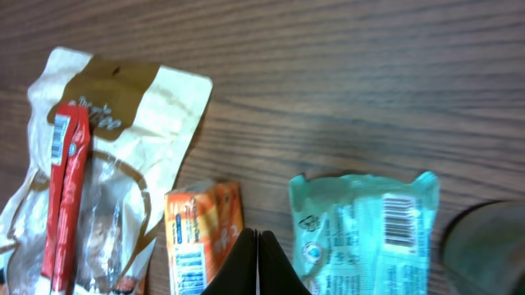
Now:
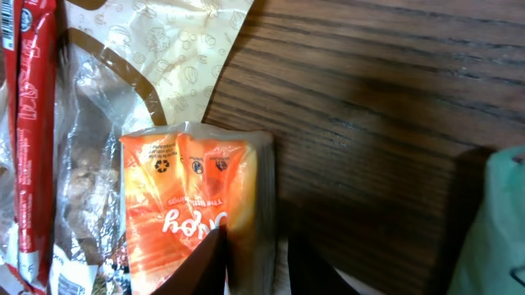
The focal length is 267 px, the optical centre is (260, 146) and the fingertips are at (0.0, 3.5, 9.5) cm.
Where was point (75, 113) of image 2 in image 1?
[98, 195]
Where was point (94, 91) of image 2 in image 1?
[110, 182]
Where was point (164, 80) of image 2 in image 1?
[149, 172]
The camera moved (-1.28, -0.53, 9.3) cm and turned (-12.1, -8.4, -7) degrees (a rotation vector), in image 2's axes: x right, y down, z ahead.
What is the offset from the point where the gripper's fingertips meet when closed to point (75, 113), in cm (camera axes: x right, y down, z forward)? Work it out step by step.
Same point in image 1: (98, 195)
Lens distortion: small
With the camera's turn undone = (98, 195) rotated by (12.1, 8.4, 7) degrees = (148, 121)
Shift in x = 148 - 75 = 73 px
Pixels from centre = 148 - 260 = -112 px
Depth = (focal length * move right - pixels from centre * move ahead) / shift = (267 * (-1.28) - (-112) * 9.3) / 73 = (-341.76 - (-1041.6)) / 73 = 699.84 / 73 = 9.6 cm
Right of the camera = (x - centre x) * depth / focal length = (75 - 260) * 9.6 / 267 = -6.7 cm
Down from the camera = (y - centre y) * depth / focal length = (113 - 146) * 9.6 / 267 = -1.2 cm
Offset = (right, down, depth) - fingertips = (-6.7, -1.2, 9.6) - (0.0, 3.5, 9.5) = (-6.7, -4.7, 0.1) cm
Would closing now pinch that exact spot? no
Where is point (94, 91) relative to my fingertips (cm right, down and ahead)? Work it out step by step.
Same point in image 1: (110, 182)
Lens distortion: small
With the camera's turn undone = (110, 182) rotated by (12.1, 8.4, 7) degrees = (158, 110)
Shift in x = 158 - 94 = 64 px
Pixels from centre = 158 - 260 = -102 px
Depth = (focal length * move right - pixels from centre * move ahead) / shift = (267 * (-1.28) - (-102) * 9.3) / 64 = (-341.76 - (-948.6)) / 64 = 606.84 / 64 = 9.5 cm
Right of the camera = (x - centre x) * depth / focal length = (94 - 260) * 9.5 / 267 = -5.9 cm
Down from the camera = (y - centre y) * depth / focal length = (91 - 146) * 9.5 / 267 = -2.0 cm
Offset = (right, down, depth) - fingertips = (-5.9, -2.0, 9.5) - (0.0, 3.5, 9.5) = (-5.9, -5.5, 0.0) cm
Would closing now pinch that exact spot? no
